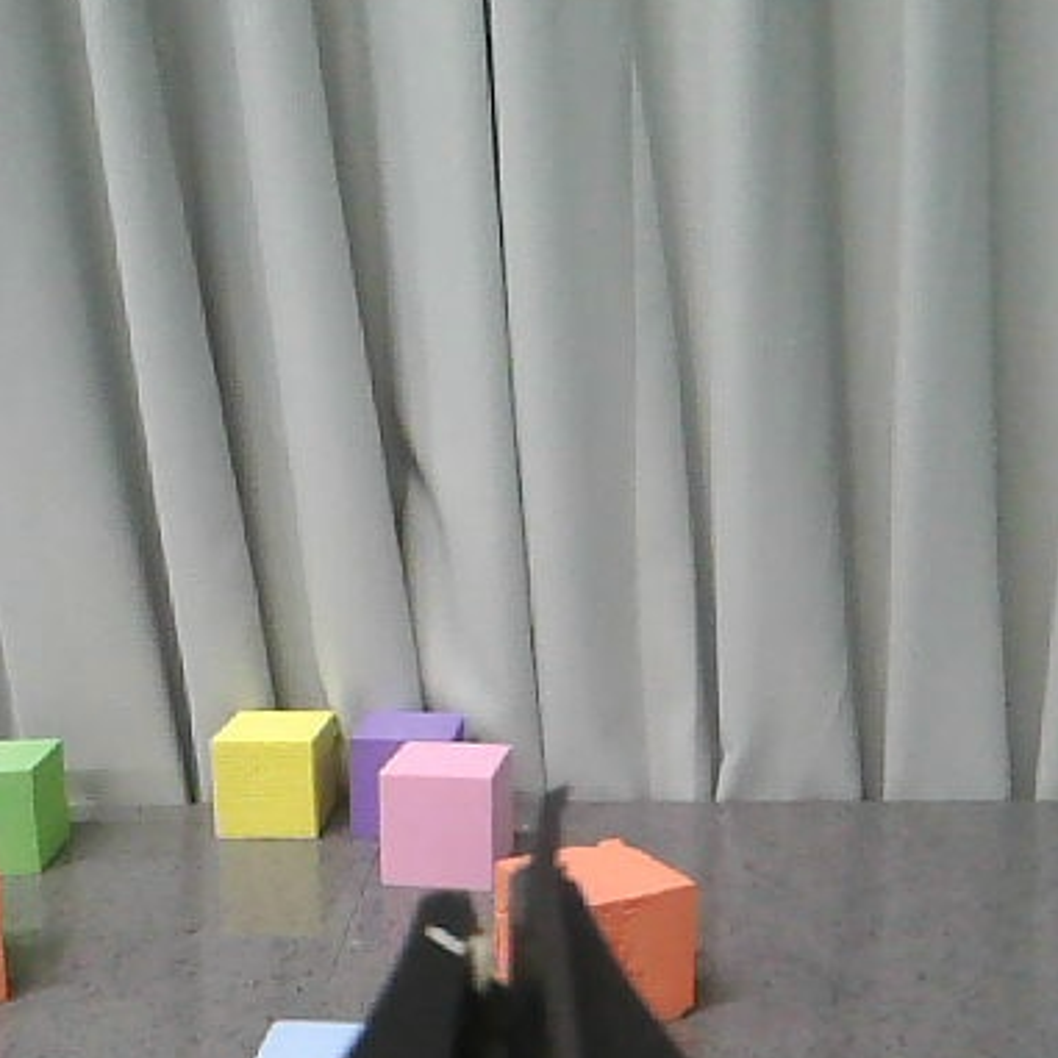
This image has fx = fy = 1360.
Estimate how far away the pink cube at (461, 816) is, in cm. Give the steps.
True size ≈ 6.8 cm
Opposite edges: (381, 816), (512, 816)
Size in the image = 512 − 381 = 131 px
Depth = focal length × true size ÷ size in the image = 1360 × 6.8 ÷ 131 = 70.6 cm
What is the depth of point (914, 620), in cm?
79.0
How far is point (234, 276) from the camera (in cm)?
79.8
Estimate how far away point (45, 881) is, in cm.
73.4
